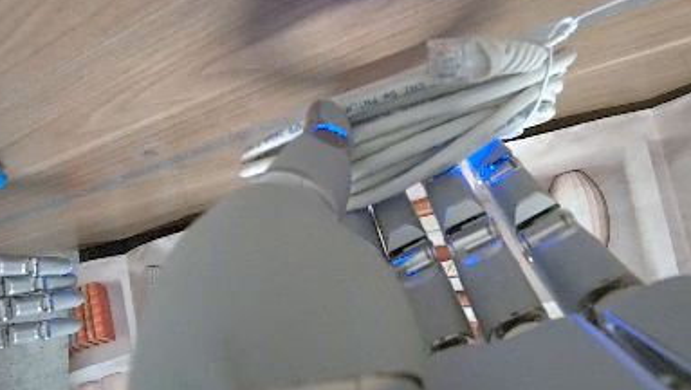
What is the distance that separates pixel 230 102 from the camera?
0.309 m

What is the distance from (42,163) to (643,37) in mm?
505

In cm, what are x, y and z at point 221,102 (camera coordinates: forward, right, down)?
(30.7, -9.2, -6.2)

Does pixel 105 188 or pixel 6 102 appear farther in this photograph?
pixel 105 188

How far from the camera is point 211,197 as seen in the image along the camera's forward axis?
1.949 ft

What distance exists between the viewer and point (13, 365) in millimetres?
777

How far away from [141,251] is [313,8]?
662 mm

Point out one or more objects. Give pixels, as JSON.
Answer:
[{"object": "coil", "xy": [489, 73]}]

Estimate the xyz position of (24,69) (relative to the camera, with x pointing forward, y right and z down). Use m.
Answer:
(0.233, -0.179, -0.063)

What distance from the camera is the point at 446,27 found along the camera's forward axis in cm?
25.9

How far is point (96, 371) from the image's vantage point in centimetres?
70.8

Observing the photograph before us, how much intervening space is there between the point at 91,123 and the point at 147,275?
19.24 inches

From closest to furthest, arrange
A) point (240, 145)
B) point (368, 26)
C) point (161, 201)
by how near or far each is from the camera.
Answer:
point (368, 26) < point (240, 145) < point (161, 201)

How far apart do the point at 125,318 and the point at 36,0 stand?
0.678m

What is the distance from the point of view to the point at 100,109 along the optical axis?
290 millimetres

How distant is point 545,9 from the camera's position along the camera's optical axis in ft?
0.843

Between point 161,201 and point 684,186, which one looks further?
point 161,201

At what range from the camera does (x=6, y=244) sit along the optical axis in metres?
0.691
